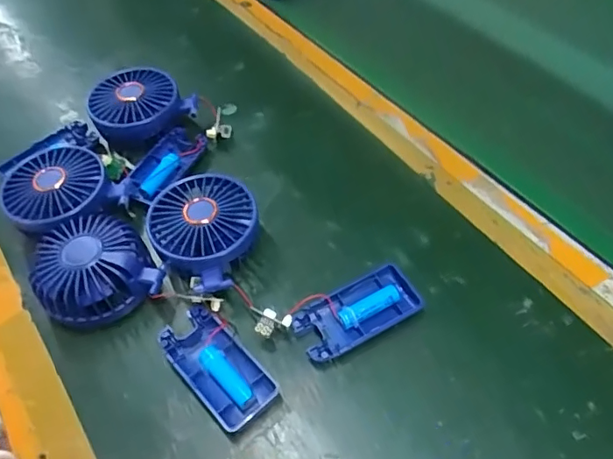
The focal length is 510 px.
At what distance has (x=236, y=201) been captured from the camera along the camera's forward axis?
42.2 centimetres

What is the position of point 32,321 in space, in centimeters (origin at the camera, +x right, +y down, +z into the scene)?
(-21.8, 7.3, 41.1)

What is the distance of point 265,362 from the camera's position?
375 mm

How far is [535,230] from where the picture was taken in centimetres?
43.5

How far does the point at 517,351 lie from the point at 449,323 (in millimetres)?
50

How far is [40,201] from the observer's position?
0.44 meters

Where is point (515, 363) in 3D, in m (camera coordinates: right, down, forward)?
(0.148, 0.096, 0.366)

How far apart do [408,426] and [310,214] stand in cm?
20.1

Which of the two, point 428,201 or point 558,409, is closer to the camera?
point 558,409

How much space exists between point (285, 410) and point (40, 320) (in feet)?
0.70

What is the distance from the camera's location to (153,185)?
47.9 cm

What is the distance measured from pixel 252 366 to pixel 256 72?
1.133 ft

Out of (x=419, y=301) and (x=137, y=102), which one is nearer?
(x=419, y=301)

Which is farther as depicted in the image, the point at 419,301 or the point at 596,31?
the point at 596,31

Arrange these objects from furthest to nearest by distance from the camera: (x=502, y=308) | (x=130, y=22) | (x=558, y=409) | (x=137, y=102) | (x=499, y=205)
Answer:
(x=130, y=22)
(x=137, y=102)
(x=499, y=205)
(x=502, y=308)
(x=558, y=409)

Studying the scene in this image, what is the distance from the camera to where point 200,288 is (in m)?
0.39

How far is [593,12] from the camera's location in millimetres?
808

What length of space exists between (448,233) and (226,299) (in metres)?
0.19

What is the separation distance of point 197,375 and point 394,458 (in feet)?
0.47

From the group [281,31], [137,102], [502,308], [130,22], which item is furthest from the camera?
[130,22]

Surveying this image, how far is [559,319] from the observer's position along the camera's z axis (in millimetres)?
385

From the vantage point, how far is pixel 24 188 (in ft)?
1.44

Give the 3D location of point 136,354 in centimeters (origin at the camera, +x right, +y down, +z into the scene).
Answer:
(-13.1, 9.6, 39.6)
